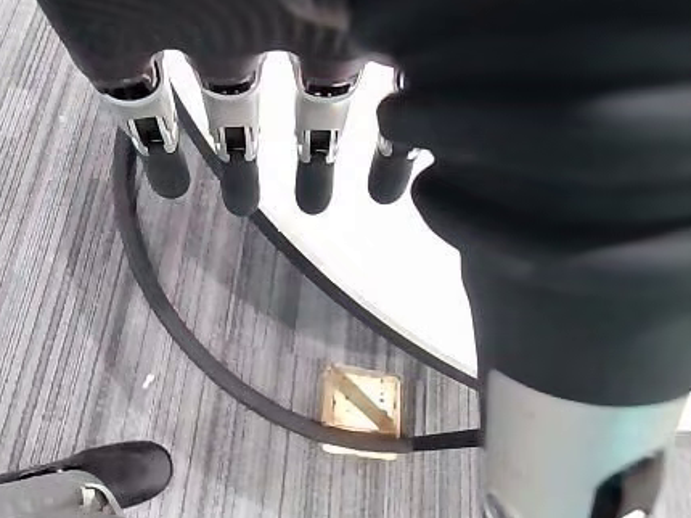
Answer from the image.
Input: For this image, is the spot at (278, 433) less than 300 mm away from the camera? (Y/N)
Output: N.
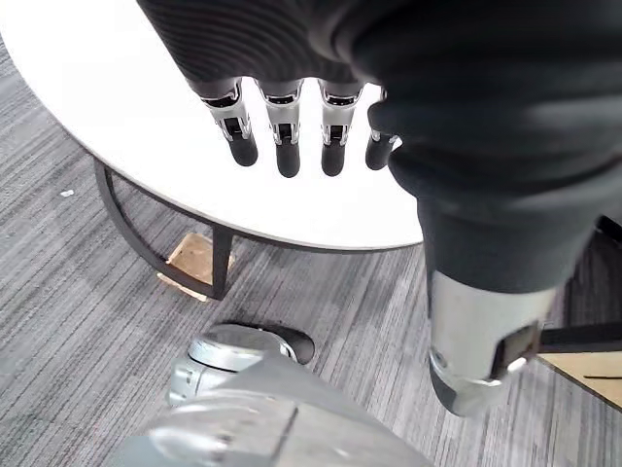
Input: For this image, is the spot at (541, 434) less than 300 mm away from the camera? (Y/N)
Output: N.
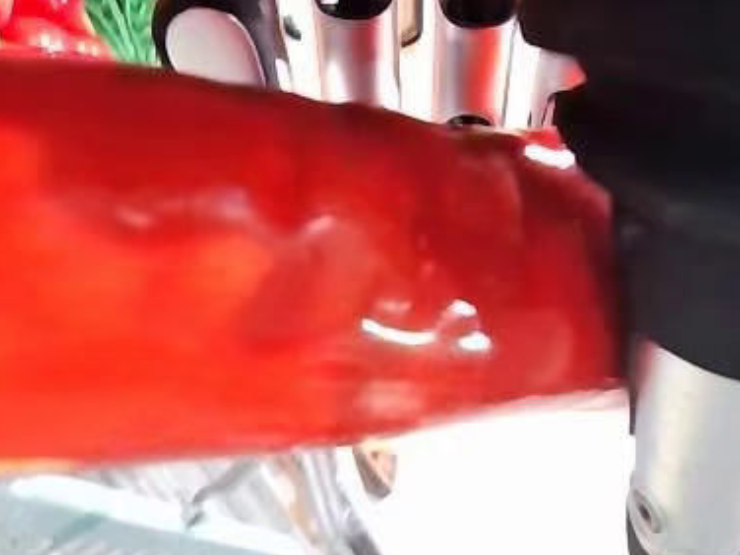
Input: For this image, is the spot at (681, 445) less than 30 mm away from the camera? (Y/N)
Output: N.
